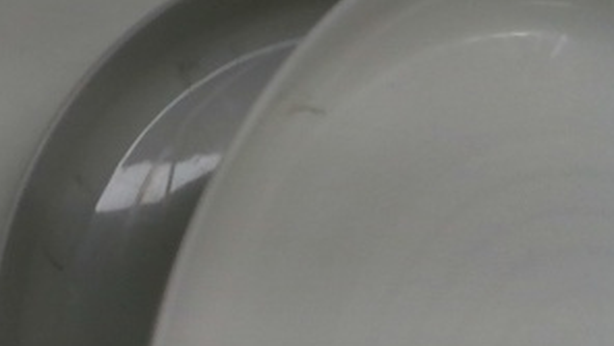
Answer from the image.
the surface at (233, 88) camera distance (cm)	21.2
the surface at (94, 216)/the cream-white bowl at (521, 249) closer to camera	cream-white bowl at (521, 249)
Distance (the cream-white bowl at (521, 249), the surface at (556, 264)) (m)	0.007
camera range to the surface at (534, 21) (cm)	16.4
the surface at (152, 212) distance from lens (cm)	19.8
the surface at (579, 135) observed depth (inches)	6.4
